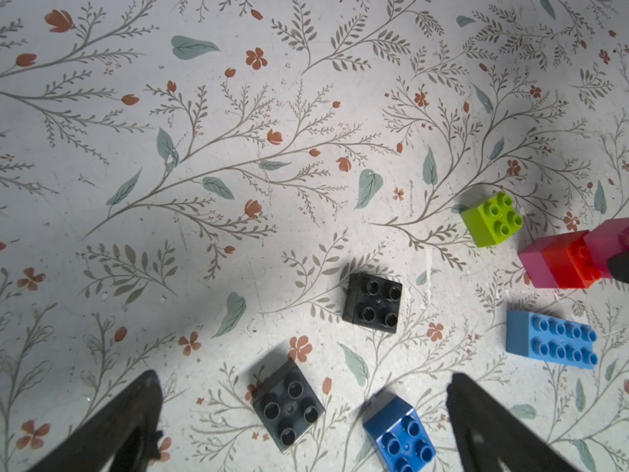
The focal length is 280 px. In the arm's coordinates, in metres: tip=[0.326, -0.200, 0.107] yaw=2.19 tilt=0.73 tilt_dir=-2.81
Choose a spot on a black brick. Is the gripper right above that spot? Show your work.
Black brick: at (287, 404)
Going straight down, the gripper lands at: (277, 345)
Offset right in the picture ≈ 0.004 m
Offset up in the picture ≈ -0.027 m
Picture right, in the arm's axes = (cos(yaw), sin(yaw)) = (cos(2.19), sin(2.19)) = (-0.580, 0.814)
Picture up, in the arm's axes = (-sin(yaw), cos(yaw)) = (-0.814, -0.580)
Move = offset right × picture right + offset up × picture up = 0.004 × (-0.580, 0.814) + (-0.027) × (-0.814, -0.580) = (0.020, 0.019) m
Goal = tip + move = (0.326, -0.200) + (0.020, 0.019) = (0.346, -0.181) m
Distance to move = √(0.020² + 0.019²) = 0.028 m
Lined up (within 0.02 m)? 0.028 ≥ 0.02, so no
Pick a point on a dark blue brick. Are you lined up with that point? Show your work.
Dark blue brick: at (401, 438)
Going straight down, the gripper lands at: (277, 345)
Offset right in the picture ≈ 0.075 m
Offset up in the picture ≈ -0.053 m
Picture right, in the arm's axes = (cos(yaw), sin(yaw)) = (cos(2.19), sin(2.19)) = (-0.580, 0.814)
Picture up, in the arm's axes = (-sin(yaw), cos(yaw)) = (-0.814, -0.580)
Move = offset right × picture right + offset up × picture up = 0.075 × (-0.580, 0.814) + (-0.053) × (-0.814, -0.580) = (0.000, 0.092) m
Goal = tip + move = (0.326, -0.200) + (0.000, 0.092) = (0.326, -0.108) m
Distance to move = √(0.000² + 0.092²) = 0.092 m
Lined up (within 0.02 m)? 0.092 ≥ 0.02, so no
